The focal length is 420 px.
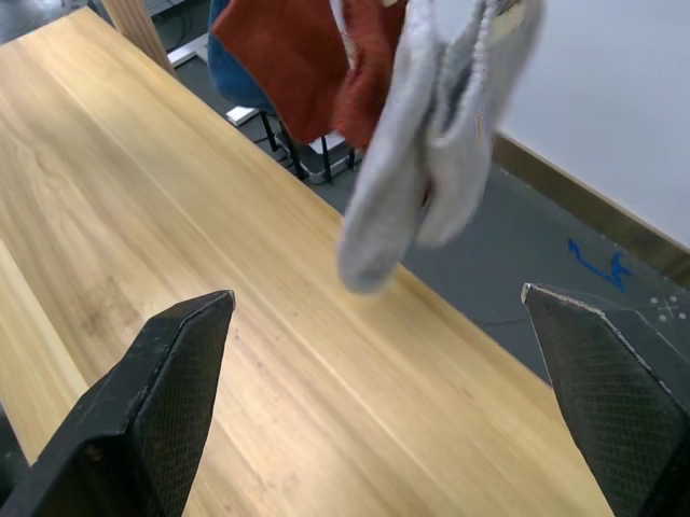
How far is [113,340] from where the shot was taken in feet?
1.053

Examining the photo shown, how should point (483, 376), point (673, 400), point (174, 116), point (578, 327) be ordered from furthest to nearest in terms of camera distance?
point (174, 116) → point (483, 376) → point (578, 327) → point (673, 400)

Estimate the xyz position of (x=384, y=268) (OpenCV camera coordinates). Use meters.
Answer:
(0.023, 0.008, 0.246)

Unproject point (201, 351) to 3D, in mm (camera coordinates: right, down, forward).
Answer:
(-28, 19, 82)

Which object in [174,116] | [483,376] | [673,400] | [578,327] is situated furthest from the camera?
[174,116]

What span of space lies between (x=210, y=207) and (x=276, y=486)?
0.238 meters

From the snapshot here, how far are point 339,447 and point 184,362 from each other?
0.212 m

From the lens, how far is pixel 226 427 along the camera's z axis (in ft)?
0.901

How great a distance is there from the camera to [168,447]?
67 mm

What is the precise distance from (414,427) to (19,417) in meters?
0.279

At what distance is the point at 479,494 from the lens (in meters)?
0.235

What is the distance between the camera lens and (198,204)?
0.384 m

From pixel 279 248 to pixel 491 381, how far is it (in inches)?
7.42

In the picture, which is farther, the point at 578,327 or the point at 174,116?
the point at 174,116

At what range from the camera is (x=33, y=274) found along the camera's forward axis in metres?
0.363

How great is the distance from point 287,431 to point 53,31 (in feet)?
2.128

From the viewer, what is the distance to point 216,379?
92 millimetres

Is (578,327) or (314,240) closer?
(578,327)

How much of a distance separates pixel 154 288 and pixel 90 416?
1.010 ft

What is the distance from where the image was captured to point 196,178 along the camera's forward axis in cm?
40.2

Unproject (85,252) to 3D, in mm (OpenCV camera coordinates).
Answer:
(-231, -3, 370)

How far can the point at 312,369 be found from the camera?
0.287 meters

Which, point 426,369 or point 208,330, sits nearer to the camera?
point 208,330
